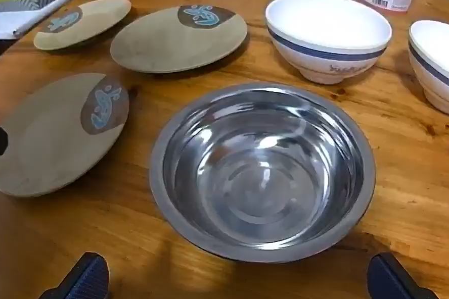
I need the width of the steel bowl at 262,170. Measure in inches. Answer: 5.0 inches.
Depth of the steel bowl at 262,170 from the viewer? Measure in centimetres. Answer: 21.0 centimetres.
